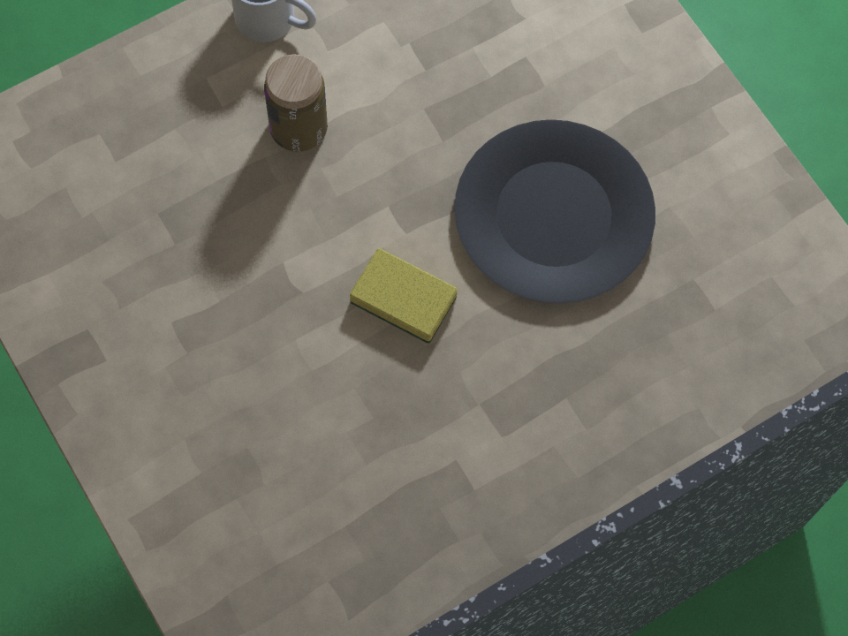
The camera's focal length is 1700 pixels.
Prompt: Measure how far the plate @ x=555, y=211 and the sponge @ x=403, y=295 are from each other.
a. 0.1m b. 0.2m
Response: b

Prompt: Edge to edge, how wide is the plate @ x=555, y=211?
a. 0.1m b. 0.2m
Response: b

Prompt: how wide is the jar @ x=296, y=102, more than 0.14m?
a. No b. Yes
Response: a

Prompt: The sponge @ x=403, y=295 length? A rough figure will do.
Response: 0.1m

Prompt: Would you say the sponge @ x=403, y=295 is wider than 0.11m?
a. Yes b. No
Response: b

